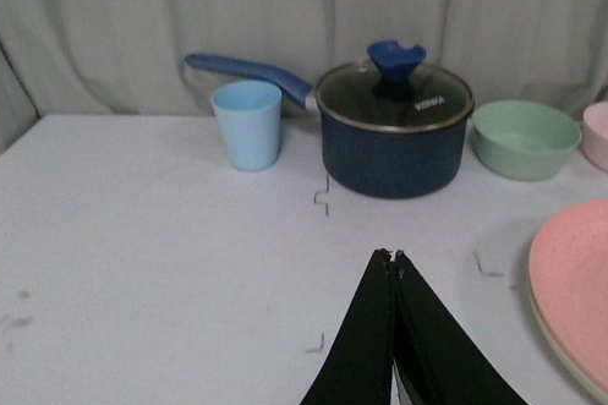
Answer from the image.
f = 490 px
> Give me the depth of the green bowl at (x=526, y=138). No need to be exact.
60 centimeters
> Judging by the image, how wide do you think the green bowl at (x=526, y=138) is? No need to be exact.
11 centimeters
